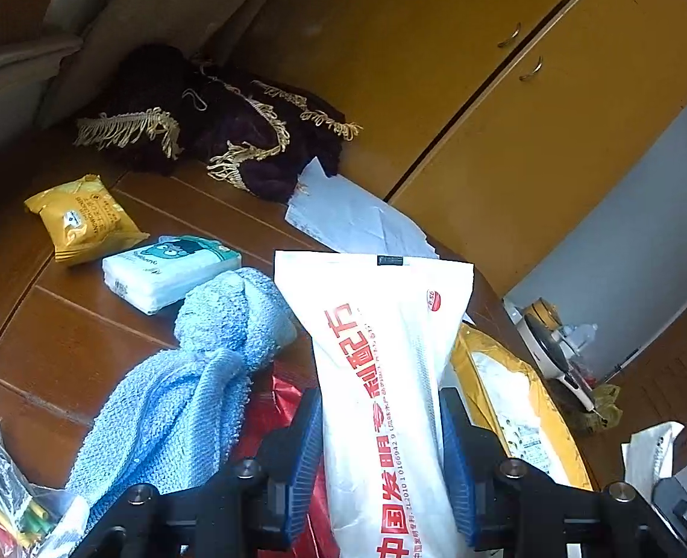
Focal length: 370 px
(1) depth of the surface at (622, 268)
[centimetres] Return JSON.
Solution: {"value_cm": 160.7}
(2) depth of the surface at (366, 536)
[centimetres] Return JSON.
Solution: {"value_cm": 8.5}
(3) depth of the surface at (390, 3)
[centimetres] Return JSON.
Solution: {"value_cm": 47.9}
